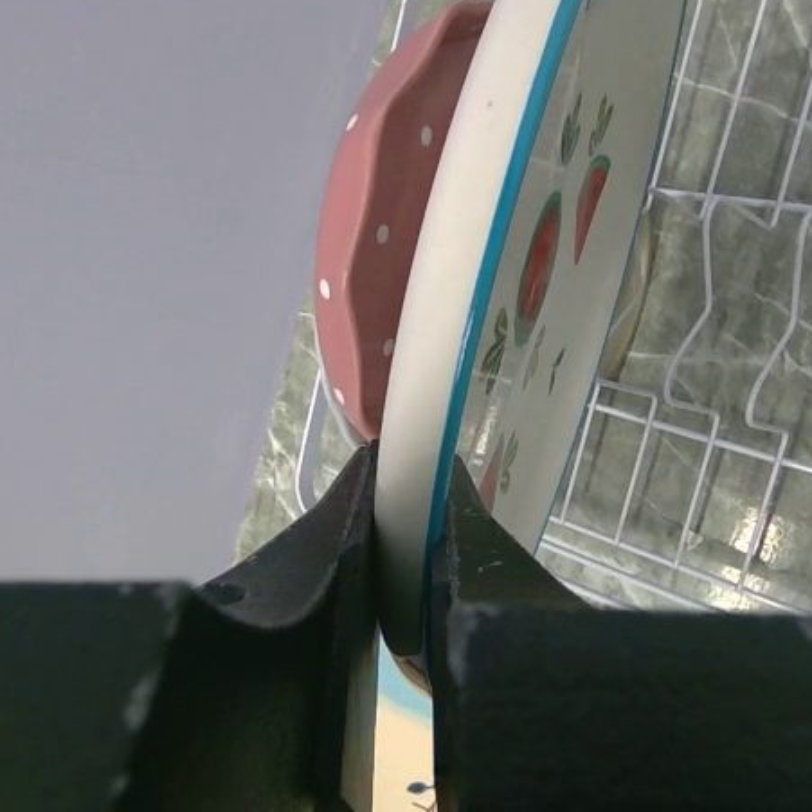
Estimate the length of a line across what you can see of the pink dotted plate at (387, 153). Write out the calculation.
Actual span ≈ 12.8 cm
Edge pixels: (330, 395), (427, 24)
Span in the image = sqrt((427 - 330)^2 + (395 - 24)^2) = 383 px
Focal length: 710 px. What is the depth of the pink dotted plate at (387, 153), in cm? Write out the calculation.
Depth = focal length * actual span / span in the image = 710 * 12.8 / 383 = 23.7 cm
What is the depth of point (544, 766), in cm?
3.0
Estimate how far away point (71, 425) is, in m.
0.382
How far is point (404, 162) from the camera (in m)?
0.229
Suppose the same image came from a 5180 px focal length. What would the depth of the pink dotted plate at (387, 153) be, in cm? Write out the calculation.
Depth = focal length * actual span / span in the image = 5180 * 12.8 / 383 = 173.1 cm
